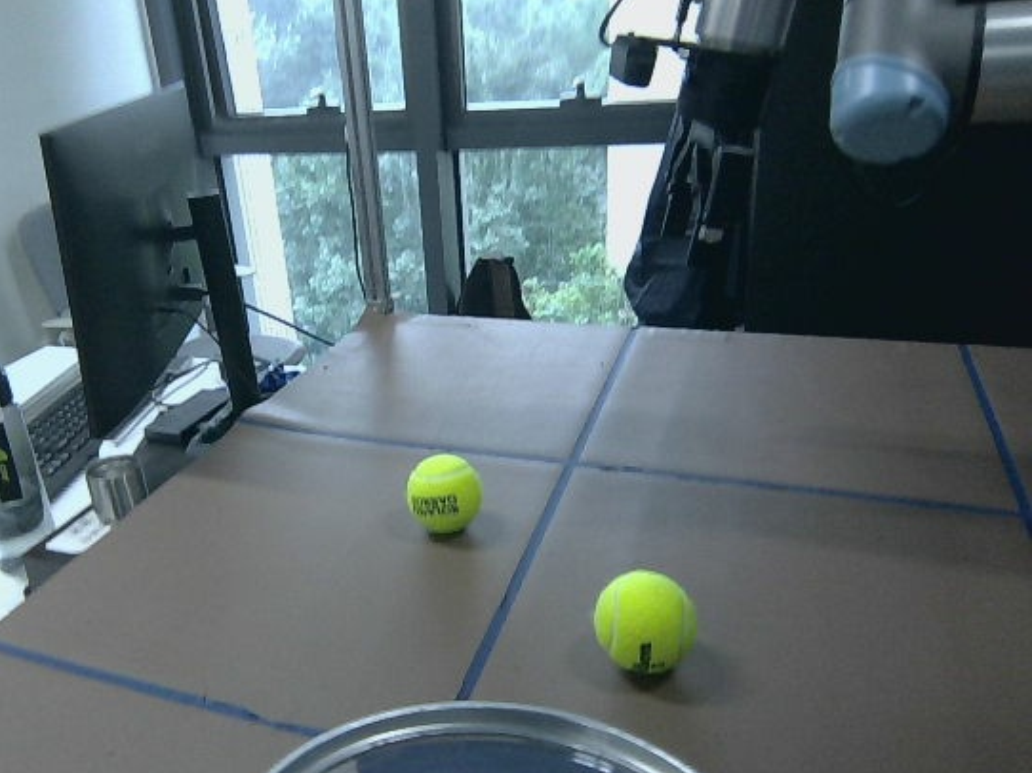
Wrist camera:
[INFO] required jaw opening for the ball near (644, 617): 7cm
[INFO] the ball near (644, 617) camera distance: 59cm
